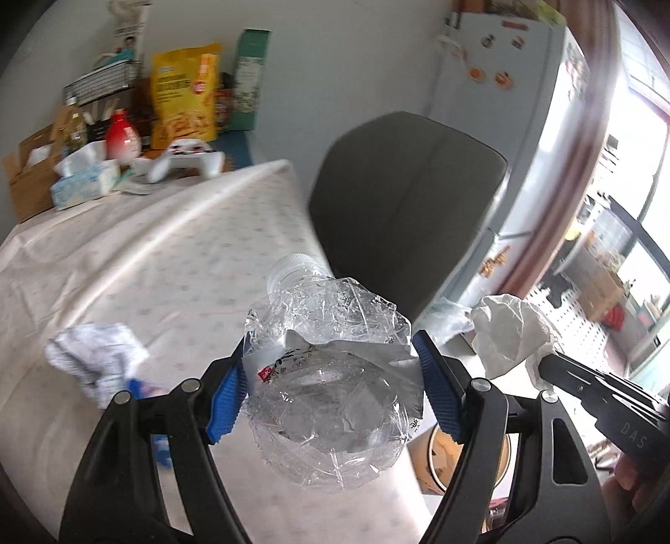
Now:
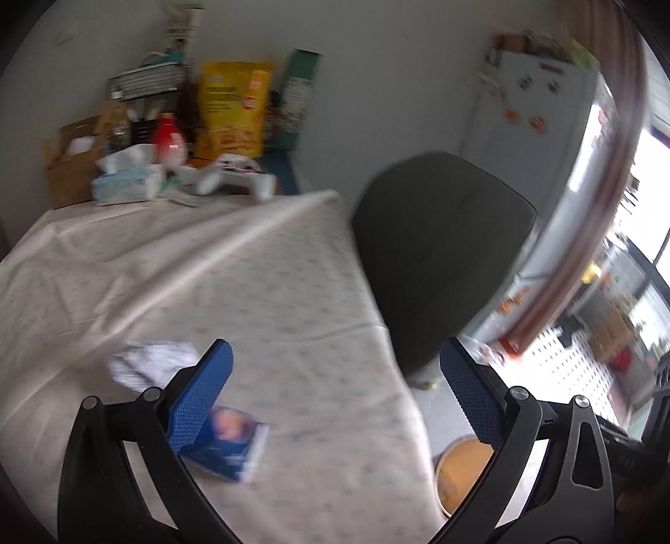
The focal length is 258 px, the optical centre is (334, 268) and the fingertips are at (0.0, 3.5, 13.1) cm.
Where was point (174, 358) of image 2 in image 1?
[101, 337]
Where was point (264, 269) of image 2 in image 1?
[208, 243]
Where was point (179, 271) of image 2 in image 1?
[125, 257]
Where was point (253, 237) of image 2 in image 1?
[198, 213]
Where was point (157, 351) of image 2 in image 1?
[85, 330]
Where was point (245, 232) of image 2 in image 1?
[190, 210]
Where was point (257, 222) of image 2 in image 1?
[203, 198]
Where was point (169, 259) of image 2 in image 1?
[117, 246]
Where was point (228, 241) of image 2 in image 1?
[173, 220]
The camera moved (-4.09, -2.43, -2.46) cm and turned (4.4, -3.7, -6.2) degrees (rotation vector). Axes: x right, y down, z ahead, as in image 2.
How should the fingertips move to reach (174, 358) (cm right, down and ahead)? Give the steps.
In image 1: (101, 337)
Lens distortion: too large to triangulate
Depth by eye ~ 14.3 cm
Right of the camera ~ -11.0 cm
Down from the camera ~ 6.2 cm
From the fingertips = (right, down, depth) - fingertips = (-11.0, 6.2, 14.3) - (0.0, 3.5, 13.1) = (-11.0, 2.7, 1.2) cm
Between the fingers? no
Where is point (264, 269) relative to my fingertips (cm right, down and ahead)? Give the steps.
In image 1: (208, 243)
Lens distortion: too large to triangulate
Depth by eye ~ 31.4 cm
Right of the camera ~ -8.8 cm
Down from the camera ~ 0.1 cm
From the fingertips = (right, down, depth) - fingertips = (-8.8, 0.1, 31.4) - (0.0, 3.5, 13.1) = (-8.8, -3.4, 18.3) cm
Between the fingers? no
